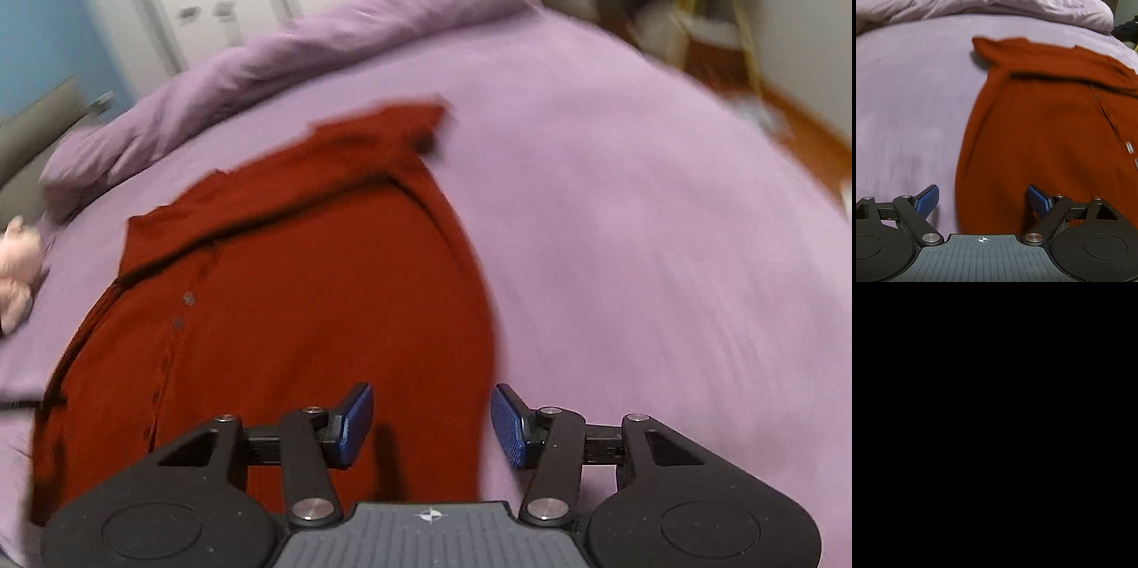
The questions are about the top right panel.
Tell me how far into the scene the lilac bedsheet at <888, 121> sits, measured from the camera.
Answer:
22.2 cm
distance the surface at <1060, 203> and the lilac bedsheet at <888, 121>
Answer:
24.5 cm
Tell me which of the rust-red buttoned garment at <1051, 136> and the bunched lilac duvet at <981, 7> is more distant from the lens.
Answer:
The bunched lilac duvet
Now find how far the rust-red buttoned garment at <1051, 136> is from the bunched lilac duvet at <981, 7>.
Answer:
80.7 cm
Assess if the surface at <999, 10> is at a larger distance from the camera than the surface at <1115, 177>.
Answer:
Yep
How far into the scene is the surface at <909, 8>, counting from the camera?
Answer:
61.2 cm
